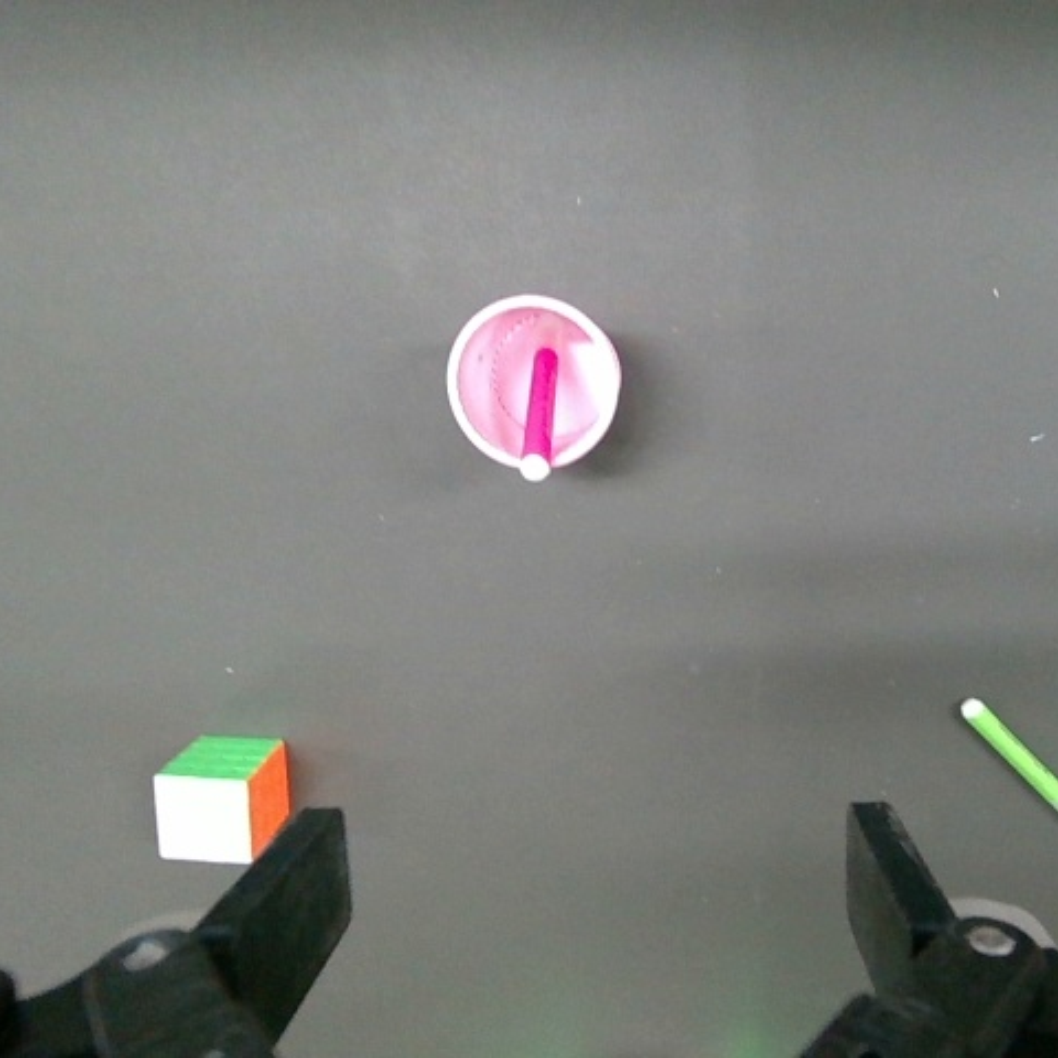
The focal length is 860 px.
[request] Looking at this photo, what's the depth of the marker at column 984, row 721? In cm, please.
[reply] I'd estimate 58.1 cm.
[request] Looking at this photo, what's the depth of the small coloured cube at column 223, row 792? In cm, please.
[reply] I'd estimate 54.7 cm.
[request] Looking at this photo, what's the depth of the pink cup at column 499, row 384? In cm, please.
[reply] I'd estimate 53.9 cm.
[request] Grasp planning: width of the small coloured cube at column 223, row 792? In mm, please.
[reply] I'd put it at 85 mm.
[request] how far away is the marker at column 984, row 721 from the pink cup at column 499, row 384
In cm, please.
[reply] 39.4 cm
